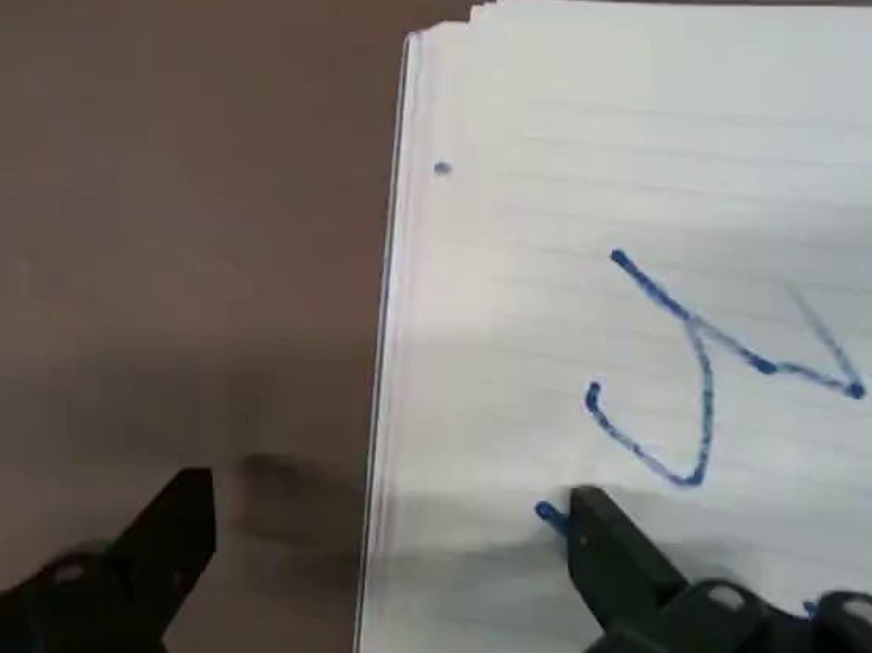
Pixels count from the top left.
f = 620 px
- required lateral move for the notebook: Right.
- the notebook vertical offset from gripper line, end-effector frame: Up by 0.05 meters.
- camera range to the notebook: 0.14 meters.
